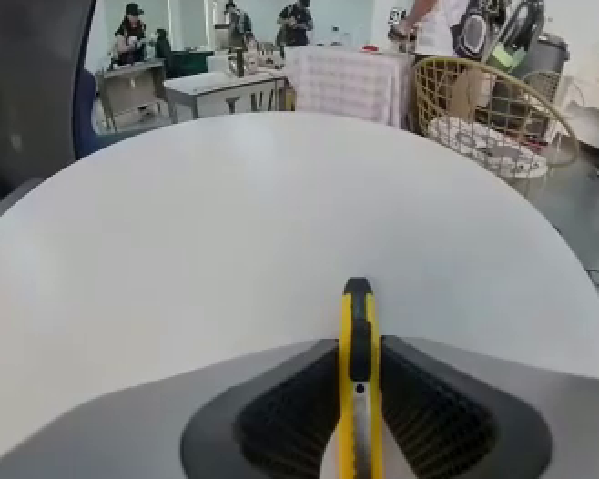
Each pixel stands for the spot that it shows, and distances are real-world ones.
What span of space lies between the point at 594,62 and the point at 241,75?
3238mm

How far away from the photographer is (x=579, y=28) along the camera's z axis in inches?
51.31

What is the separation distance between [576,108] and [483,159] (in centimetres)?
267.7

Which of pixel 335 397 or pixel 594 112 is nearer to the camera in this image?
pixel 335 397

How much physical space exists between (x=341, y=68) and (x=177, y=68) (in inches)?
142.55

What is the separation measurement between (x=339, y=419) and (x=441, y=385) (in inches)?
2.08

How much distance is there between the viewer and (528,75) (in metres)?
1.538

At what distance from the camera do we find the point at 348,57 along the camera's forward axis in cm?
113.2

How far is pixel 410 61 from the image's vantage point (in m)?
1.105

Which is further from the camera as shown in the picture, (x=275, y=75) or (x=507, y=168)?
(x=275, y=75)

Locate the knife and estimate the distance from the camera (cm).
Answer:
(357, 352), 9.9 cm

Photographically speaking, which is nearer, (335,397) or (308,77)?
(335,397)

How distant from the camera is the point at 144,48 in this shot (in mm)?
2632

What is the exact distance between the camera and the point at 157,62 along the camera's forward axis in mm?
2553

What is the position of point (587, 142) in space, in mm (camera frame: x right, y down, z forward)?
(3018, -994, 1815)

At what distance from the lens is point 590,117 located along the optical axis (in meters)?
1.663

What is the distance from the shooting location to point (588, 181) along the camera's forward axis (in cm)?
152.5

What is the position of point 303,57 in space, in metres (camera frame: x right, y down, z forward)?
(-0.016, -0.944, 1.268)
